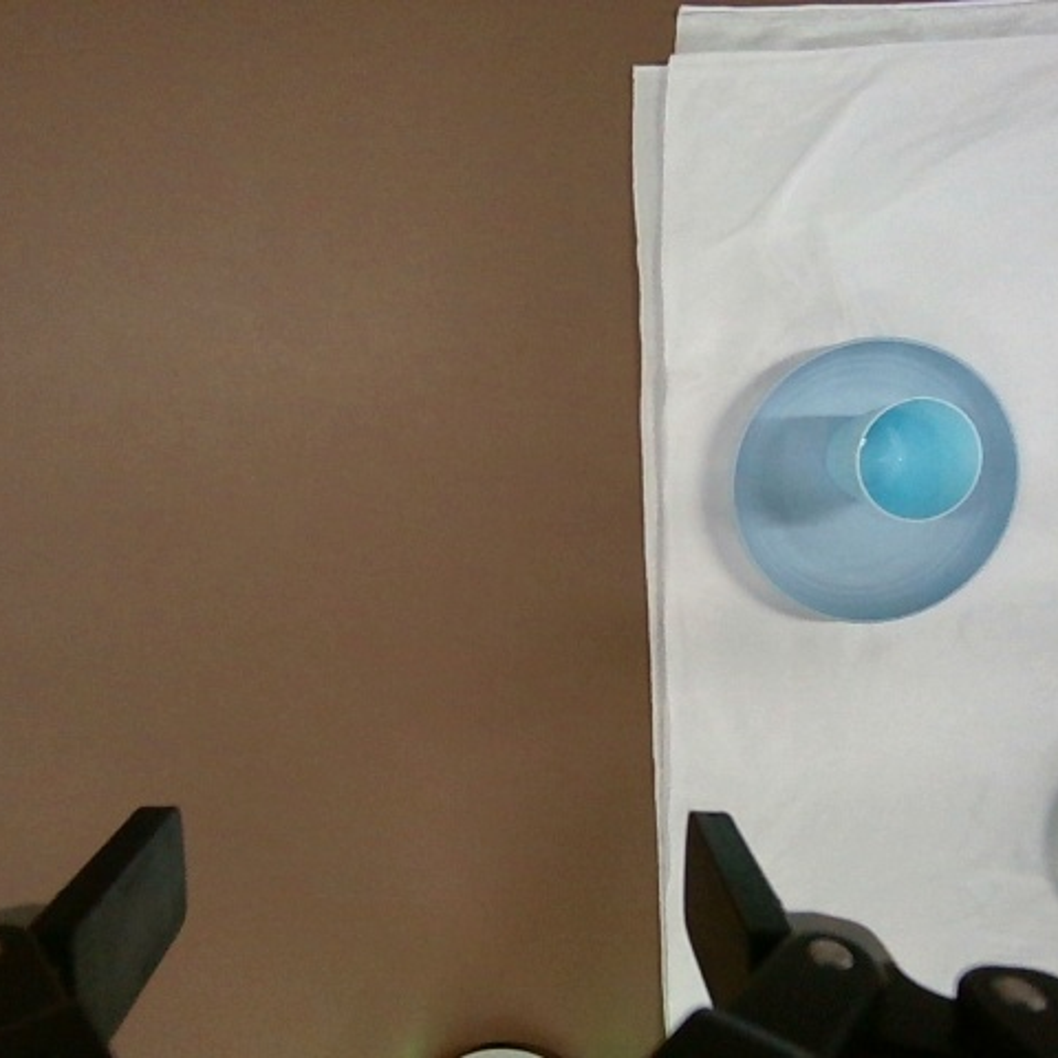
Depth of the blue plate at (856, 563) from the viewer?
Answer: It's roughly 61cm from the lens.
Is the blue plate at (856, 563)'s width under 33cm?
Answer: yes
